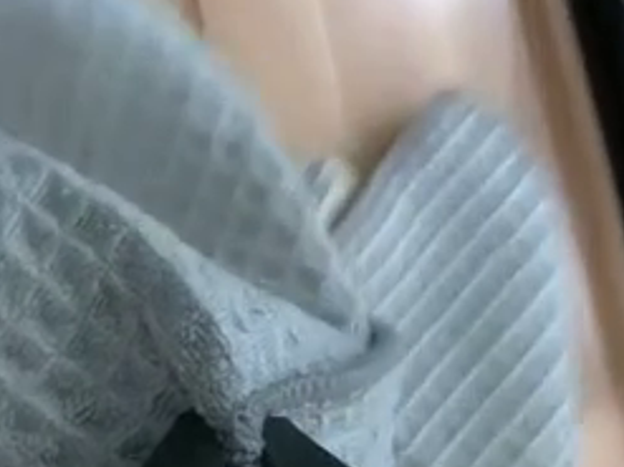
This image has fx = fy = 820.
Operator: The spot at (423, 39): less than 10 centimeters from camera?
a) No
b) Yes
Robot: a
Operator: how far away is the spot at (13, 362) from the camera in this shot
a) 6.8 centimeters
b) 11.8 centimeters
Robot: b
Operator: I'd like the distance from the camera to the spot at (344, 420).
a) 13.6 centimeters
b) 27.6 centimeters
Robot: a
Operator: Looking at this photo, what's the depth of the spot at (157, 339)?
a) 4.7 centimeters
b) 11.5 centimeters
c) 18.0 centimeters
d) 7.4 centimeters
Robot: b
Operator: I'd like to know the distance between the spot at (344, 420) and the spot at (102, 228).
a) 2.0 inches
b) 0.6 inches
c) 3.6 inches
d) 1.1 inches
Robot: a
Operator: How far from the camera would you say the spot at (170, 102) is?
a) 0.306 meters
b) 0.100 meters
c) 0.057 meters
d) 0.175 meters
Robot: d
